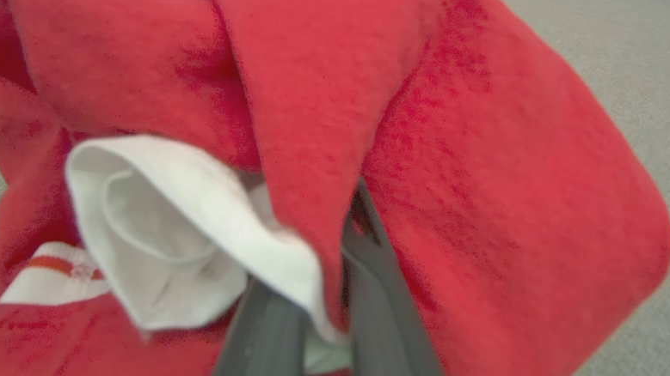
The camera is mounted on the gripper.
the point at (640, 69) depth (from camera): 37.6cm
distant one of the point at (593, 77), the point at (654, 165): The point at (593, 77)
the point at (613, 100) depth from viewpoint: 31.6cm
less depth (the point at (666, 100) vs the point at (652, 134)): The point at (652, 134)
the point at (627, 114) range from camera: 30.7cm
